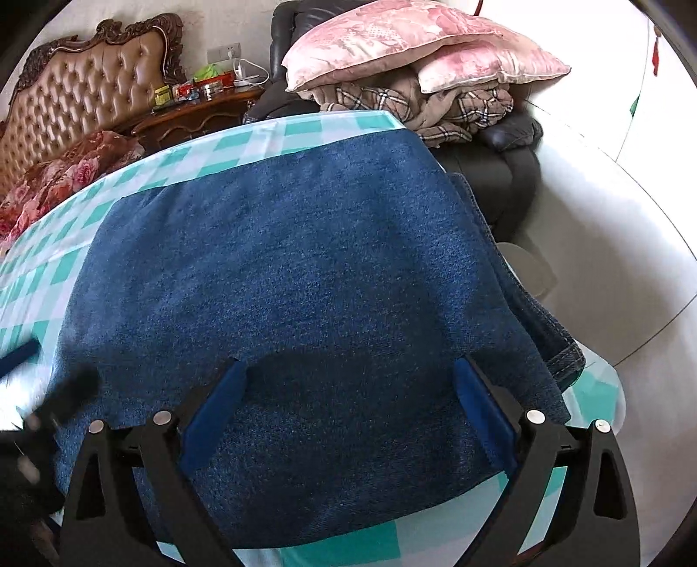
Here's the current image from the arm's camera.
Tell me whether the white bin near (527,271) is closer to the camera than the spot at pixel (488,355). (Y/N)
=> N
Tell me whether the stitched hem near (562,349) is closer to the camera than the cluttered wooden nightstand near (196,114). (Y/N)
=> Y
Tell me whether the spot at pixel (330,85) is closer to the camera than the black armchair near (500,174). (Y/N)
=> Y
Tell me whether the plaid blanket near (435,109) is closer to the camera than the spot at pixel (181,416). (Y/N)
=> N
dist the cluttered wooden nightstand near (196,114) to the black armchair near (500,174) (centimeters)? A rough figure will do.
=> 109
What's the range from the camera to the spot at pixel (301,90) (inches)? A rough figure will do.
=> 19
